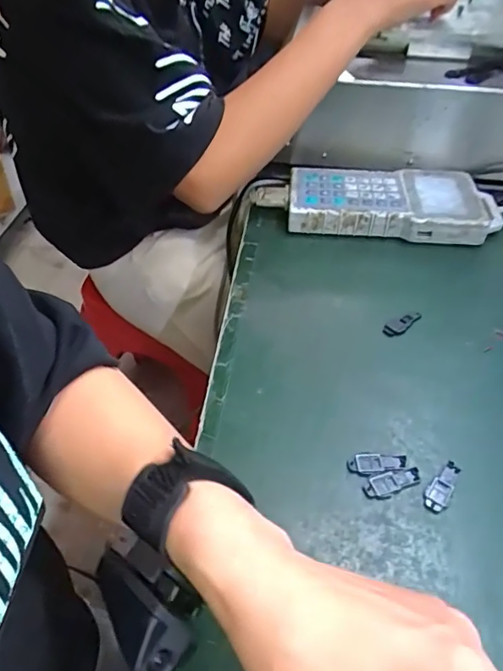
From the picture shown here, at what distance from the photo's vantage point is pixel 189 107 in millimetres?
483

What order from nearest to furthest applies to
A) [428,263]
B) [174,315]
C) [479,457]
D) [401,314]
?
[479,457], [401,314], [428,263], [174,315]

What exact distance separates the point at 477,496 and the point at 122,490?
0.747 feet

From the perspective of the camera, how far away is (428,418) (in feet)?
1.23

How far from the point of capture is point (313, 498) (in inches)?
13.48

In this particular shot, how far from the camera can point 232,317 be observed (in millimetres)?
453

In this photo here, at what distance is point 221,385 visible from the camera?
400 mm

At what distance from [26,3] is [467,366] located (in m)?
0.56

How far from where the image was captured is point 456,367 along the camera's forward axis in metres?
0.41

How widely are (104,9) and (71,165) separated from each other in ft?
0.58

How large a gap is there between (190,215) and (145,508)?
0.54 m

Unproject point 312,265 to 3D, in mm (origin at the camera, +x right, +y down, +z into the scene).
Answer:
(62, -70, 516)

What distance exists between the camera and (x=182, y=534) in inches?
8.75

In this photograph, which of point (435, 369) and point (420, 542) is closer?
point (420, 542)

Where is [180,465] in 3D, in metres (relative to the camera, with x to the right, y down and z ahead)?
(-0.034, 0.063, 0.248)

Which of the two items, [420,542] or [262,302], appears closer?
[420,542]

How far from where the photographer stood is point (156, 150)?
47.6 cm

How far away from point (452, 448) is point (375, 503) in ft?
0.23

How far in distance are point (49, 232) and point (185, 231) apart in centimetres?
20.1

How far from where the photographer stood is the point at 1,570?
21.0 cm

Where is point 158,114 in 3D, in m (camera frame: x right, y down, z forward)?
(-0.088, -0.209, 0.485)

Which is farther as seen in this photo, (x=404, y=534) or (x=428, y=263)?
(x=428, y=263)

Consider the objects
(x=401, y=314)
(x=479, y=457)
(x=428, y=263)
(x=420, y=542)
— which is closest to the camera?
(x=420, y=542)
